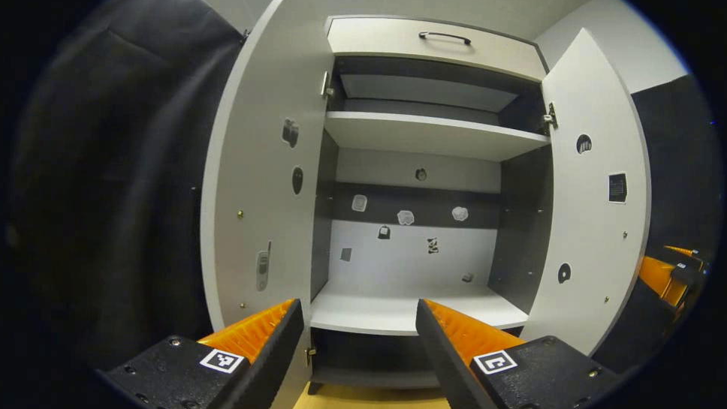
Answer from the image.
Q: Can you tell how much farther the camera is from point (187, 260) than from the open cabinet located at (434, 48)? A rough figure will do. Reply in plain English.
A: The gap is 17 cm.
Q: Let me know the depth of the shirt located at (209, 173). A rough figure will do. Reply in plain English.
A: I don't see any shirt in this image.
